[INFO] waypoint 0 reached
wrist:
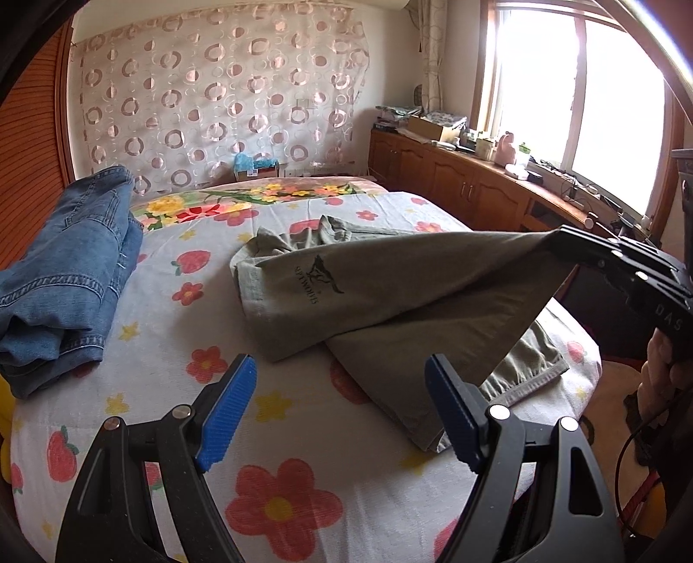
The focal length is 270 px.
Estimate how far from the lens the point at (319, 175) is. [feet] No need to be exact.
6 ft
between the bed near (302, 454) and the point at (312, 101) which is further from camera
the point at (312, 101)
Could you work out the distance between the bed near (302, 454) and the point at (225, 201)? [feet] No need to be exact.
4 ft
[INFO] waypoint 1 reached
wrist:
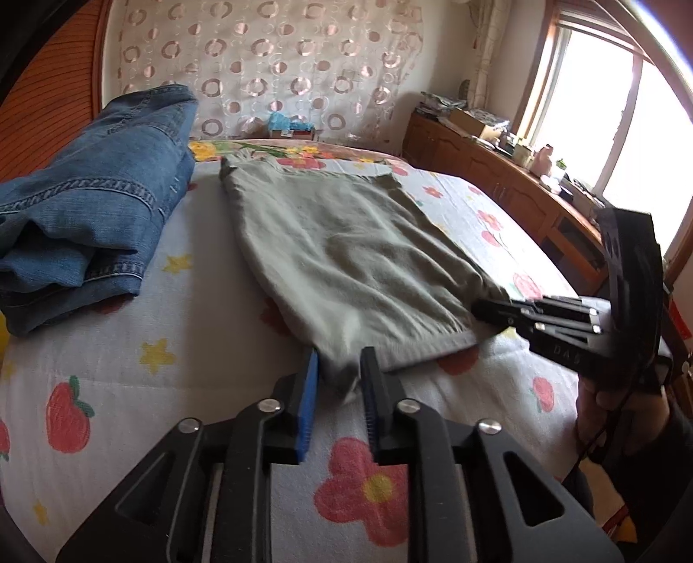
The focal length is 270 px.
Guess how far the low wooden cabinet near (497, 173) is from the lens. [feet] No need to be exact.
4 ft
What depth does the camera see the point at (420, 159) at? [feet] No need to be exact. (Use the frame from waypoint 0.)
5 ft
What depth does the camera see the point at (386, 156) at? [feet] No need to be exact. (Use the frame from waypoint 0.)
6 ft
